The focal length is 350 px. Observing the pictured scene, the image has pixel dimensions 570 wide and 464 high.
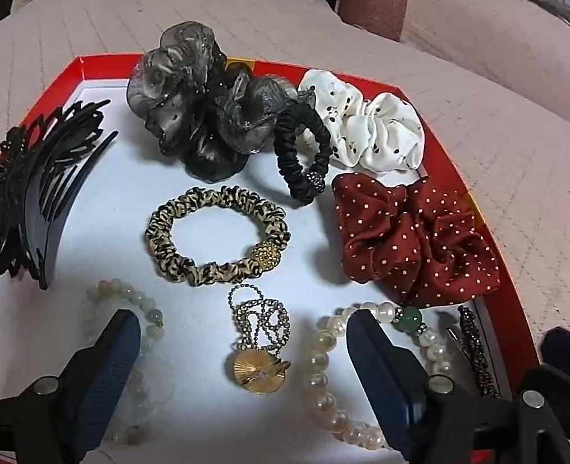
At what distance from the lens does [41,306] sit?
0.396ft

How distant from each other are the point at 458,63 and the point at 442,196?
48.2 cm

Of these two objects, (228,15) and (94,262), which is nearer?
(94,262)

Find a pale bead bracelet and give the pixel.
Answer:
(128, 297)

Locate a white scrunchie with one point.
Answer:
(365, 123)

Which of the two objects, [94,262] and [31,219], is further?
[94,262]

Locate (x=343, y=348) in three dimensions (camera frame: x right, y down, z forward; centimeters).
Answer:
(2.6, 5.0, 14.1)

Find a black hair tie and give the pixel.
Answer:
[303,151]

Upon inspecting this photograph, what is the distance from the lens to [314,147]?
20.2cm

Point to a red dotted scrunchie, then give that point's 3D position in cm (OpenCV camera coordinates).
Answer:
[415,235], at (6.0, 0.2, 14.9)

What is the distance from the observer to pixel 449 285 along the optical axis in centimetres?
14.1

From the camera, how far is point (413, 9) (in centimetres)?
45.2

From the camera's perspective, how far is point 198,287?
14.3 cm

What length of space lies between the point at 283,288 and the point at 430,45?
53.8 centimetres

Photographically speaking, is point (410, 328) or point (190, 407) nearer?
point (190, 407)

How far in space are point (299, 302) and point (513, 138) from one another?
14.24 inches

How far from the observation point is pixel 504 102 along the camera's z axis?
1.364ft

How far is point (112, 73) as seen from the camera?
0.727ft

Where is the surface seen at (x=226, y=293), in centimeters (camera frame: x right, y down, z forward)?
(-2.5, 2.6, 14.5)

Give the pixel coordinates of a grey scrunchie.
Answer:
[190,100]

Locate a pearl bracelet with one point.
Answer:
(320, 387)

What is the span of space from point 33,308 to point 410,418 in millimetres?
148

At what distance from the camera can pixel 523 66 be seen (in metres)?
0.48
